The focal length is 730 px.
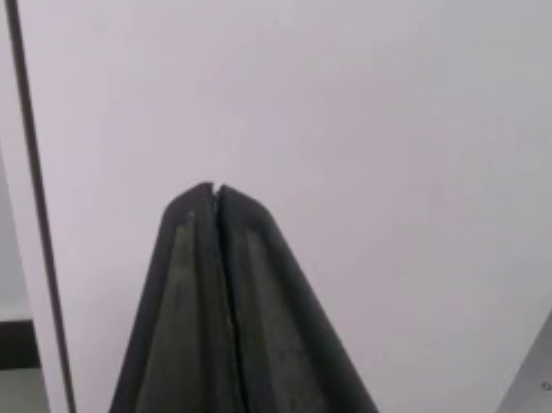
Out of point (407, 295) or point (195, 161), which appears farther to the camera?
point (407, 295)

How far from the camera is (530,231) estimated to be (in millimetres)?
350

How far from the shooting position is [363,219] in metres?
0.327

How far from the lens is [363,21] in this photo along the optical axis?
10.44 inches

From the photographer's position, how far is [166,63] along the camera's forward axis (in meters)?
0.259

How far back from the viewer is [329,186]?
310mm

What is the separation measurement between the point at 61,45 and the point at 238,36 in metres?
0.062

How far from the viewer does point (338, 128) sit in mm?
292

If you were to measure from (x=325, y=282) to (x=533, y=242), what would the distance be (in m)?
0.096

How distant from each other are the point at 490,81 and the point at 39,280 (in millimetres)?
207

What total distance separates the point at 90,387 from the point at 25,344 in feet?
1.271

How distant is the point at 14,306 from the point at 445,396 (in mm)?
445

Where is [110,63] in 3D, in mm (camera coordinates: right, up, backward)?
(-59, 51, -255)

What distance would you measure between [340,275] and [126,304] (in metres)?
0.102

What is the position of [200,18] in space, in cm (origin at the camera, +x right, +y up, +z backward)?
(-2.7, 6.4, -25.1)

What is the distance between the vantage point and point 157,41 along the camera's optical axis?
9.96 inches

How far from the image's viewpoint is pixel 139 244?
0.313 metres

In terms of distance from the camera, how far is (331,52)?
0.270 meters

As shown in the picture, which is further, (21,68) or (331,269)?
(331,269)

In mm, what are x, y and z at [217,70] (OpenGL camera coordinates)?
(-22, 49, -265)
